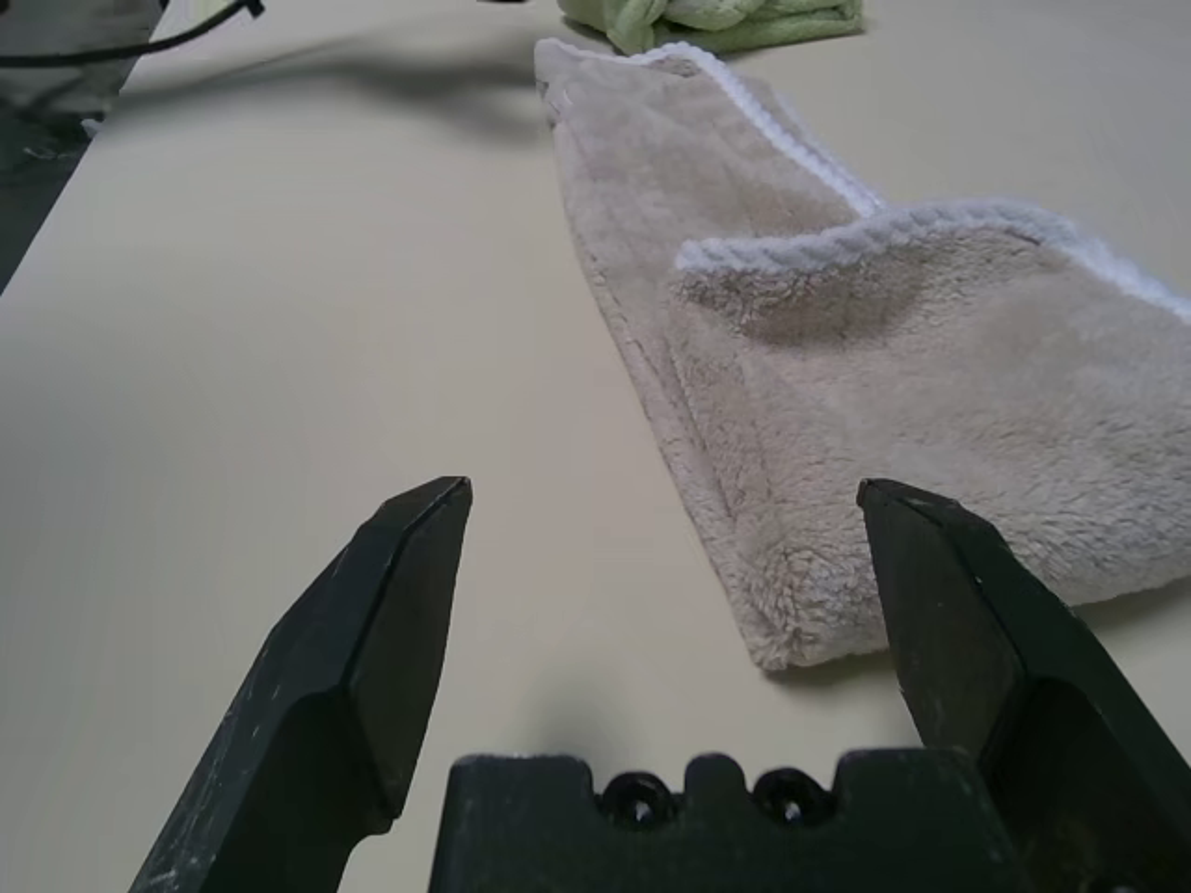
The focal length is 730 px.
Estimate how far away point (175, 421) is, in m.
0.21
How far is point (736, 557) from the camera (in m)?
0.18
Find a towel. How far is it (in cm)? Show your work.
Location: (816, 335)
Endpoints: (627, 364), (1114, 255)
Span in pixels = √((1114 - 627)² + (364 - 255)²) = 499 px
Actual span ≈ 13.8 cm
Depth = focal length × actual span / span in pixels = 730 × 13.8 / 499 = 20.2 cm
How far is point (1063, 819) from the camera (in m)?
0.07
